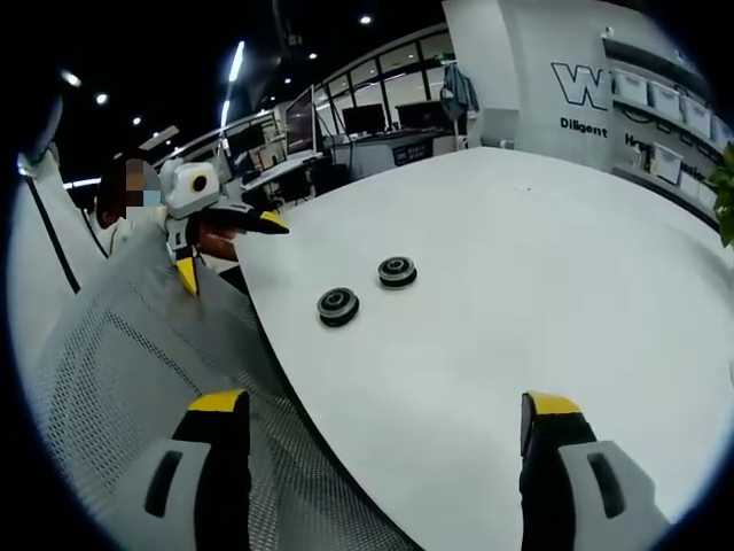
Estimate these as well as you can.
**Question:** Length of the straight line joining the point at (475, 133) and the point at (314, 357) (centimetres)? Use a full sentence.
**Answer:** Measured point to point, the point at (475, 133) and the point at (314, 357) are 262.1 centimetres apart.

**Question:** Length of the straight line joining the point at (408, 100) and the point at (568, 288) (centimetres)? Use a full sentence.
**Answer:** Measured point to point, the point at (408, 100) and the point at (568, 288) are 400.5 centimetres apart.

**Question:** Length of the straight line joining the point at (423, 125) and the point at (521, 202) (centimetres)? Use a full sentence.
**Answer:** Measured point to point, the point at (423, 125) and the point at (521, 202) are 245.6 centimetres apart.

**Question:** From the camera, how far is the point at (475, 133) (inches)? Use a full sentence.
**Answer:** The point at (475, 133) has a depth from the camera of 79.3 inches.

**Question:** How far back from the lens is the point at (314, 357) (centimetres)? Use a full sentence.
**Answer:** In camera coordinates, the point at (314, 357) has a depth of 22.1 centimetres.

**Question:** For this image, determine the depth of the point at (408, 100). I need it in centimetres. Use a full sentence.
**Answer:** In camera coordinates, the point at (408, 100) has a depth of 301.8 centimetres.

